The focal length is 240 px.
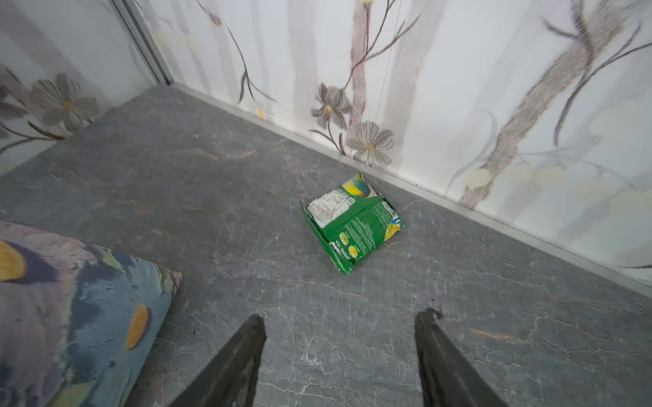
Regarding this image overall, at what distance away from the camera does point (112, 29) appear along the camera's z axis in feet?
1.763

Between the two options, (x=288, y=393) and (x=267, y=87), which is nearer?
(x=288, y=393)

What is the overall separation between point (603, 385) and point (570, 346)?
4.5 centimetres

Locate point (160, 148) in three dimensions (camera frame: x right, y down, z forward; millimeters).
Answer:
(-341, -108, 506)

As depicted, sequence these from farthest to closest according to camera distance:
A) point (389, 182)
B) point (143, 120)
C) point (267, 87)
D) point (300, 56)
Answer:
point (143, 120)
point (267, 87)
point (389, 182)
point (300, 56)

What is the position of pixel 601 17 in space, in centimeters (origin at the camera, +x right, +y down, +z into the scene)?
(28.2, -17.8, 22.0)

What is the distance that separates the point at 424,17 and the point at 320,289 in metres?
0.378

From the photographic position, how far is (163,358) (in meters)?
0.316

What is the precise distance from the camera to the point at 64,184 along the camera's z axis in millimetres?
458

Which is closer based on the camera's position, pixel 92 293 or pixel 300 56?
pixel 92 293

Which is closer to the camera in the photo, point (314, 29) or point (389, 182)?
point (314, 29)

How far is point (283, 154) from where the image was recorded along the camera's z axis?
500 mm

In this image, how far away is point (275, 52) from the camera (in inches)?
17.36

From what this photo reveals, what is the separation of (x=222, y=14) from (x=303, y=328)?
530 mm

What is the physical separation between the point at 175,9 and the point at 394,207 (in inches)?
22.79

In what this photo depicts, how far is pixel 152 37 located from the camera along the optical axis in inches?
22.86

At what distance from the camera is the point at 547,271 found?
370 millimetres

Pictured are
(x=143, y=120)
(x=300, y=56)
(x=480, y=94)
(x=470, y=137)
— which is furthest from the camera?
(x=143, y=120)

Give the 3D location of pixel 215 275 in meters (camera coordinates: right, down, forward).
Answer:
(-0.165, 0.101, 0.370)

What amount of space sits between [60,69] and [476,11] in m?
0.759

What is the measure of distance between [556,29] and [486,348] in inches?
14.69

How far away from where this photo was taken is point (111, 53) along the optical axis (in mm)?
555

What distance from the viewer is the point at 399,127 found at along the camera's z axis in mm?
419
